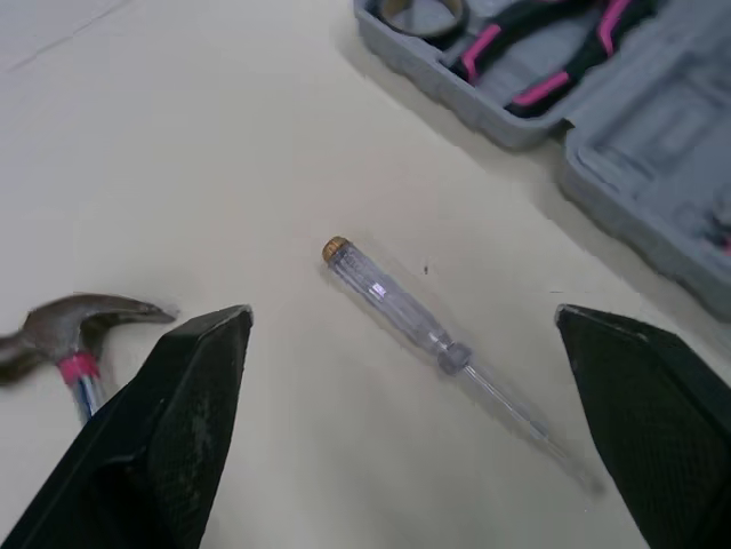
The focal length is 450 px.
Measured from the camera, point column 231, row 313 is 3.6 inches away.
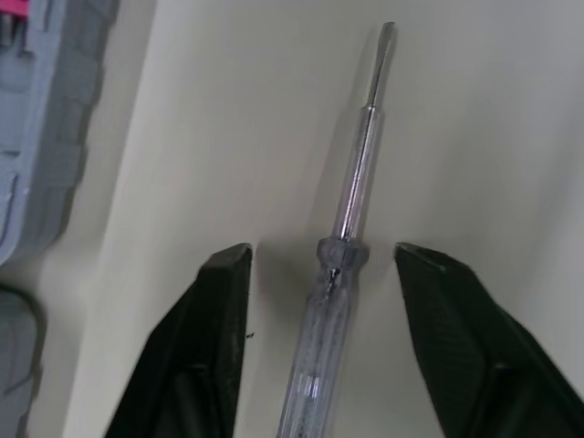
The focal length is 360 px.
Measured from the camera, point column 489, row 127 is 3.9 inches away.
